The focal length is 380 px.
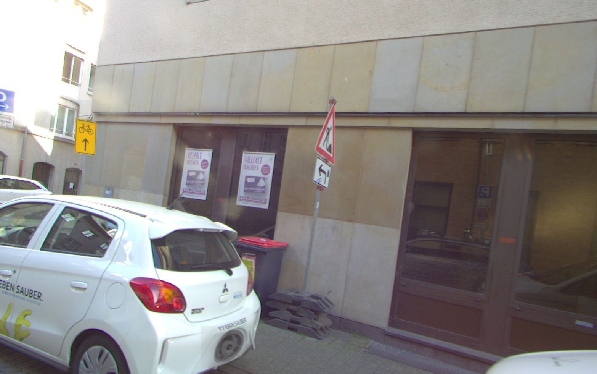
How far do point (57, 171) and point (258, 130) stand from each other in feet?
57.1

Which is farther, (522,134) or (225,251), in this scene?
(522,134)

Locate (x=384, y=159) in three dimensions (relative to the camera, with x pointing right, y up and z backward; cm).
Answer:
(115, 34, -517)

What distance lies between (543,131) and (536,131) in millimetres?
67

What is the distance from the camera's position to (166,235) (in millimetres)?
2737

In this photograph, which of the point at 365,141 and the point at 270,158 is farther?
the point at 270,158

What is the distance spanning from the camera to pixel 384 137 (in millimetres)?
5186

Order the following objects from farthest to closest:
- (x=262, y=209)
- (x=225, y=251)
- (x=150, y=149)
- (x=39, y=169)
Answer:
(x=39, y=169), (x=150, y=149), (x=262, y=209), (x=225, y=251)

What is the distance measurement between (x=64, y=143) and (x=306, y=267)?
61.9ft

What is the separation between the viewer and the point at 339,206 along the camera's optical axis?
5.33 m

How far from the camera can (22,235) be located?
133 inches

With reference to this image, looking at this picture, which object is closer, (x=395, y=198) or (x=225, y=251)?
(x=225, y=251)

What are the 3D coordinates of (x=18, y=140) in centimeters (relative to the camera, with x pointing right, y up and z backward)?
(-1318, 212, -1711)

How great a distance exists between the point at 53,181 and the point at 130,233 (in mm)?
19676

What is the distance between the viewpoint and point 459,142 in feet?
16.4

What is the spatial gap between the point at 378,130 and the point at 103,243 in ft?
12.0

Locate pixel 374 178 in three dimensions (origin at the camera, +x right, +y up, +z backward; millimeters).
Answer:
(1026, 109, -5203)

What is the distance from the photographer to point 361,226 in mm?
5192

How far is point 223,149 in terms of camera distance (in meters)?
6.48

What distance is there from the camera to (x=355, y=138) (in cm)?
537

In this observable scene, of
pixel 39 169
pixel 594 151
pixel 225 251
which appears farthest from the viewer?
pixel 39 169

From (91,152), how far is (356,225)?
18.2 feet

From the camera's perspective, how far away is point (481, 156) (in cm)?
483
